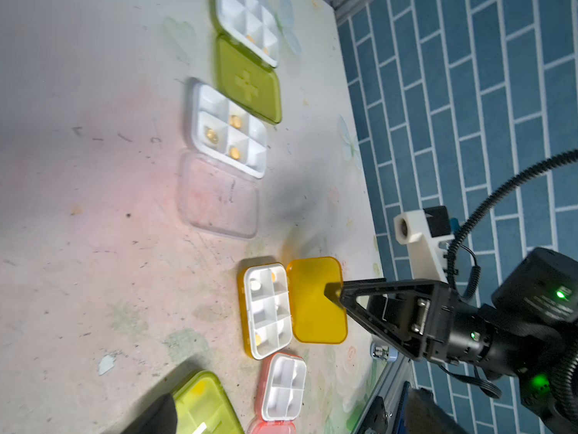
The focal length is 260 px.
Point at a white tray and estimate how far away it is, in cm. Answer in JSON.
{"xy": [215, 108], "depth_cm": 27.2}
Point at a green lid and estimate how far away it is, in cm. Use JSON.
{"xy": [246, 82], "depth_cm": 31.3}
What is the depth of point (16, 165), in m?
0.162
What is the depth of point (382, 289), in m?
0.249
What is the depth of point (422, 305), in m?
0.215
